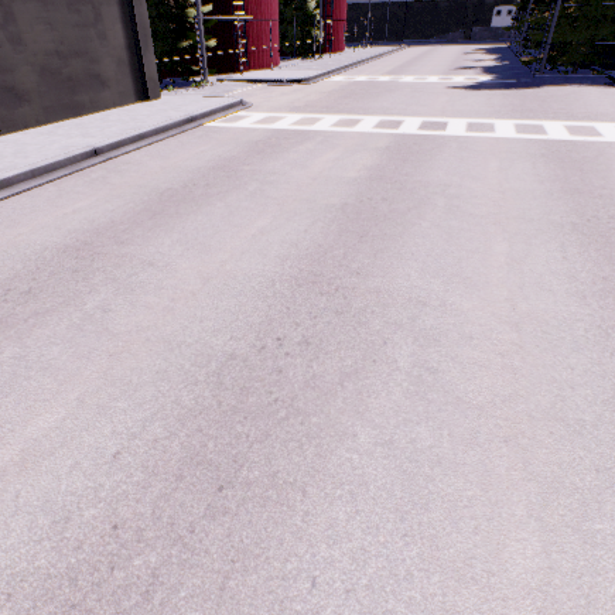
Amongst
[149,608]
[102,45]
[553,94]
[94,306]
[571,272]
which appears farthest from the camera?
[553,94]

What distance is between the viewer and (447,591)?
255cm

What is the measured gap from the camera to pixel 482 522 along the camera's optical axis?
9.69 feet

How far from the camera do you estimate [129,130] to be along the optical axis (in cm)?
1389

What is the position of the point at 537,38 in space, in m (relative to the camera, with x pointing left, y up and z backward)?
(-12.16, 14.12, -26.34)

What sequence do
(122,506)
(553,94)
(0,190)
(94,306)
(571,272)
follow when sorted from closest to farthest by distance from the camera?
(122,506) → (94,306) → (571,272) → (0,190) → (553,94)

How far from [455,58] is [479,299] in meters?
44.2

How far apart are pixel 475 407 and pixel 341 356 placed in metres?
1.32

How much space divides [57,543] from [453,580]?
2508mm

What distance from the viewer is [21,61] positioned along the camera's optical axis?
1387cm

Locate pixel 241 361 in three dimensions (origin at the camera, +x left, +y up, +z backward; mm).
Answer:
(675, -553, -4460)

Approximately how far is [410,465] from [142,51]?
67.1 feet

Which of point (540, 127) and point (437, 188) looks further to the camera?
point (540, 127)

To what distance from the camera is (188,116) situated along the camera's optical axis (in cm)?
1589

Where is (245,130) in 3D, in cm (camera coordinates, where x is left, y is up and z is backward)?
(206, 561, -1509)

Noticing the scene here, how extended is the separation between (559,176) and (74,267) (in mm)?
9645

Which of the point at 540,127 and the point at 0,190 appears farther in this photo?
the point at 540,127

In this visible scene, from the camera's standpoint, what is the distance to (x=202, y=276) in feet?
20.0

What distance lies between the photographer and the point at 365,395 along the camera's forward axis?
13.3 feet

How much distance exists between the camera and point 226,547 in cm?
275

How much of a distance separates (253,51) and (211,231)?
1211 inches

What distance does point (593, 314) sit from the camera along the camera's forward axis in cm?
527

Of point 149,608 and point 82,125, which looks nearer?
point 149,608
